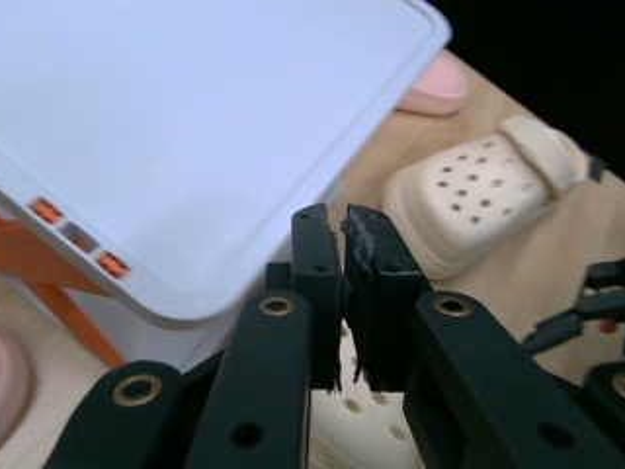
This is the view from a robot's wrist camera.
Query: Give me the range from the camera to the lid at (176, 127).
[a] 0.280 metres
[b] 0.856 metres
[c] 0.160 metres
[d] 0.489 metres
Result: [c] 0.160 metres
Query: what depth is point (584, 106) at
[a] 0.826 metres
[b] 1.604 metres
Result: [a] 0.826 metres
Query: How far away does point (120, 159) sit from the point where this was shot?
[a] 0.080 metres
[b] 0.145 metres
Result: [b] 0.145 metres
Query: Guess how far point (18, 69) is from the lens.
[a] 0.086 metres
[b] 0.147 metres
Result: [b] 0.147 metres
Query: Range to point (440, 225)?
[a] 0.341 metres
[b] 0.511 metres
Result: [a] 0.341 metres
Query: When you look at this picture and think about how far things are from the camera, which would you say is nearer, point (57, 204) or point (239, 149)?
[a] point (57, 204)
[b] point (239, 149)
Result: [a] point (57, 204)
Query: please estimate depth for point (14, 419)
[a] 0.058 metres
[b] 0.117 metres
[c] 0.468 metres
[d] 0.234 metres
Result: [d] 0.234 metres
